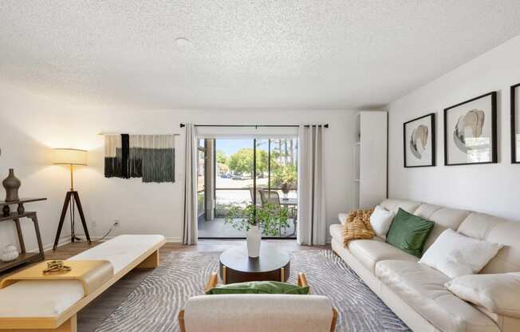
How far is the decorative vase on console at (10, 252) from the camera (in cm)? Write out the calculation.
Endpoints: (0, 253), (19, 253)
True size ≈ 24.2 cm
Size in pixels = 19 - 0 = 19 px
Focal length ≈ 240 px
Distance from the camera = focal length * true size / size in pixels = 240 * 24.2 / 19 = 305.7 cm
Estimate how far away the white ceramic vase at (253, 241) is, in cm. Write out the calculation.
Endpoints: (254, 225), (253, 258)
True size ≈ 35.1 cm
Size in pixels = sqrt((254 - 253)^2 + (258 - 225)^2) = 33 px
Distance from the camera = focal length * true size / size in pixels = 240 * 35.1 / 33 = 255.3 cm
